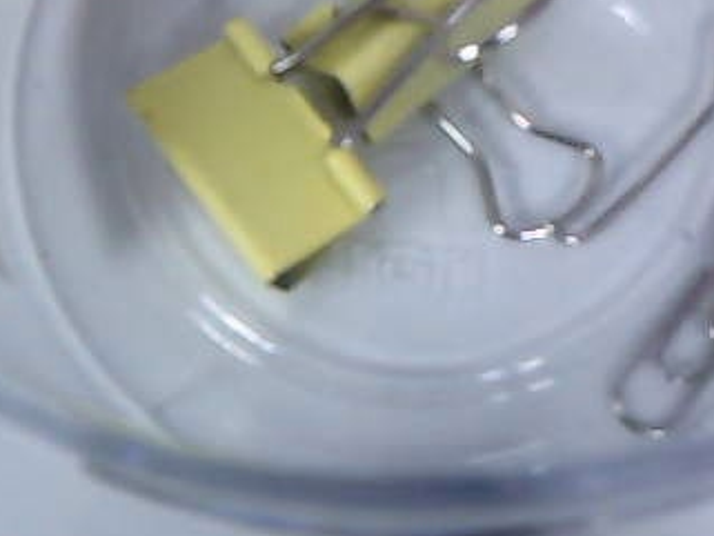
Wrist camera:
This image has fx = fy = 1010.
distance from camera to the spot at pixel column 477, row 434? Use inches. Round it.
Answer:
4
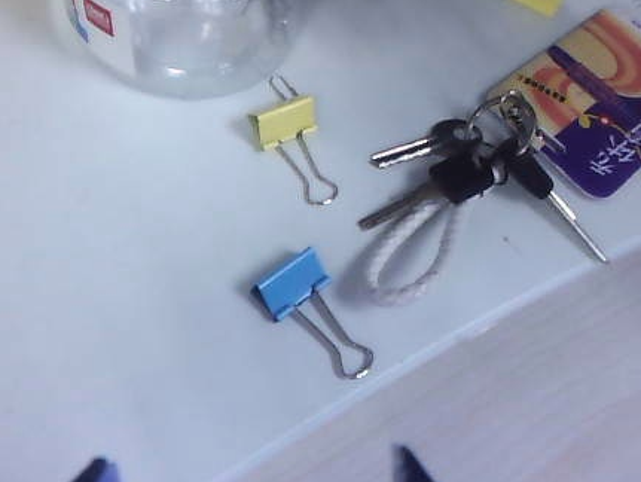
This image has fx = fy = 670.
distance from camera to the spot at pixel column 109, row 267? Use inches. Round it.
Answer:
10
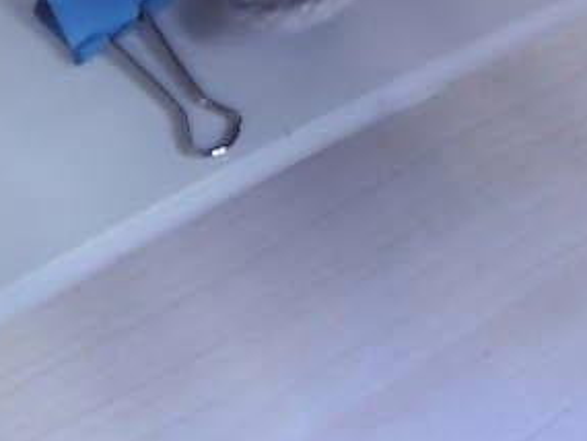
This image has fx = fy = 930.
distance from camera to the spot at pixel column 377, row 297? Use inches. Round it.
Answer:
10
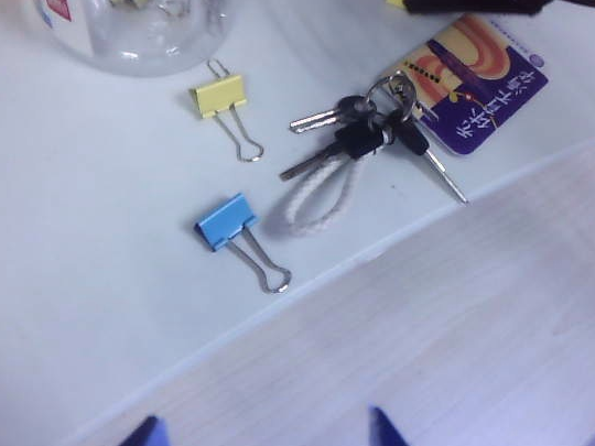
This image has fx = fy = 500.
distance from camera to the blue clip near column 224, row 221? Use inches. Round it.
Answer:
9
